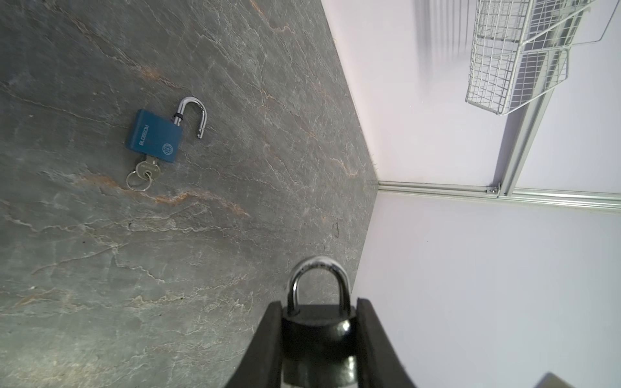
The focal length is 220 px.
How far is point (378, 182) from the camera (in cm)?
89.5
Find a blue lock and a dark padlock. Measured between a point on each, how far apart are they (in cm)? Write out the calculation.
Blue lock: pixel (154, 138), depth ~ 19.7 cm
Dark padlock: pixel (318, 326), depth ~ 7.9 cm
Gap in the image plane ~ 17.3 cm
Depth gap = 19.7 - 7.9 = 11.8 cm
Total distance = sqrt(gap in the image plane**2 + depth gap**2) = sqrt(17.3**2 + 11.8**2) = 20.9 cm
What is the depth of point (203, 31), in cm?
24.2
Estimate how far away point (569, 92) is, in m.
0.43
